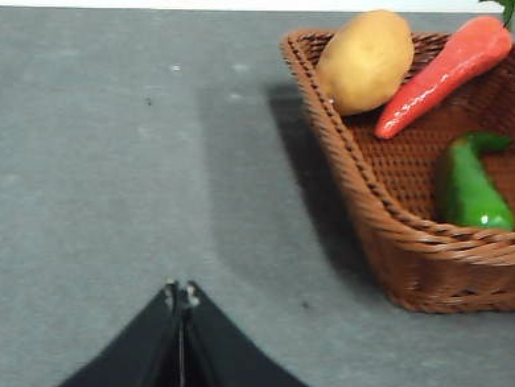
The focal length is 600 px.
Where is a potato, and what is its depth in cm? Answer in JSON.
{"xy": [366, 60], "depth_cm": 42.4}
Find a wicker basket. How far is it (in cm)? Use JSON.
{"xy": [433, 266], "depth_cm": 27.4}
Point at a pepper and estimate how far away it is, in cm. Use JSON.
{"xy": [469, 200], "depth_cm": 32.8}
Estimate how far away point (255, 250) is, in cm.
34.6
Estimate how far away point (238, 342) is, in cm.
10.0
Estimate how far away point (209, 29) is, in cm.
68.8
